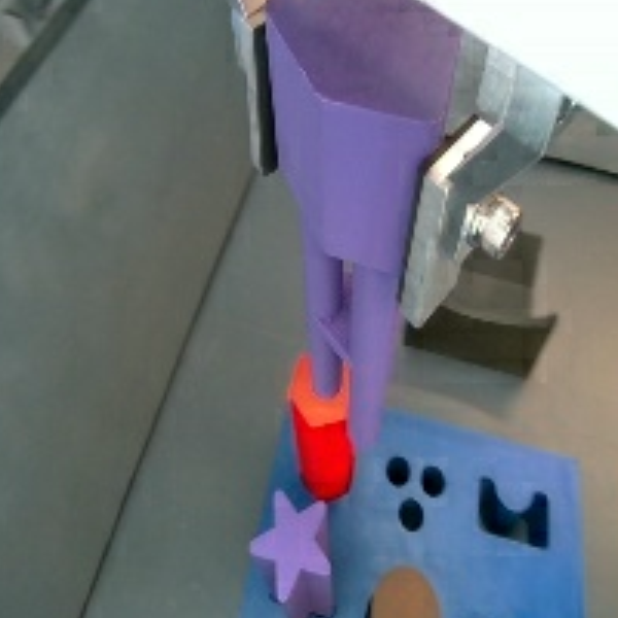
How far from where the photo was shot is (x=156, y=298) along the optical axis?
0.466 meters

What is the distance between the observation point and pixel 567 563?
0.334m

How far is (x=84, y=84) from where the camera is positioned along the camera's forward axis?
448mm

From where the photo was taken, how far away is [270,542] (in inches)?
10.06

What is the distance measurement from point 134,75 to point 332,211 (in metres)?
0.415

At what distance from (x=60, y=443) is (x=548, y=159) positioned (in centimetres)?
55.9

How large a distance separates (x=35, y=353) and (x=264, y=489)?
0.670 feet

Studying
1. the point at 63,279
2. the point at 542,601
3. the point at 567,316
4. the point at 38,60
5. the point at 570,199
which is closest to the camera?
the point at 542,601

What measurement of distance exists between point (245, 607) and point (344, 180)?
27.7cm

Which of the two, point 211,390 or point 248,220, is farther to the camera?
point 248,220

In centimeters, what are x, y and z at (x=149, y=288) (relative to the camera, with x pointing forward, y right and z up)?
(46.3, -15.2, 1.4)

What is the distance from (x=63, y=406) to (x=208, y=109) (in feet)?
0.936

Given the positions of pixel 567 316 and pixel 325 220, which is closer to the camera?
pixel 325 220

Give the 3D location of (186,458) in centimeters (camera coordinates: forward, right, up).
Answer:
(43.6, -11.0, -10.1)

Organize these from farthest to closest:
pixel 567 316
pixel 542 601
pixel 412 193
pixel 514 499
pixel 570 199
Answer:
pixel 570 199, pixel 567 316, pixel 514 499, pixel 542 601, pixel 412 193

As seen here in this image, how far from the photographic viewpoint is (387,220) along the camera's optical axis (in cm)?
13.9

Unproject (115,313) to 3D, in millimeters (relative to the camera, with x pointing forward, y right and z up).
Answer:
(436, -174, -3)

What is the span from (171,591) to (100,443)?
0.110 metres

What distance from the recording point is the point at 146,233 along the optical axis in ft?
1.536

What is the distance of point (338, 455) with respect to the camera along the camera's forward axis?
0.314 metres

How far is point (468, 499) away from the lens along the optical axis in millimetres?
358

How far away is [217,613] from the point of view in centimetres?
38.0

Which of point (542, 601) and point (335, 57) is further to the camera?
point (542, 601)
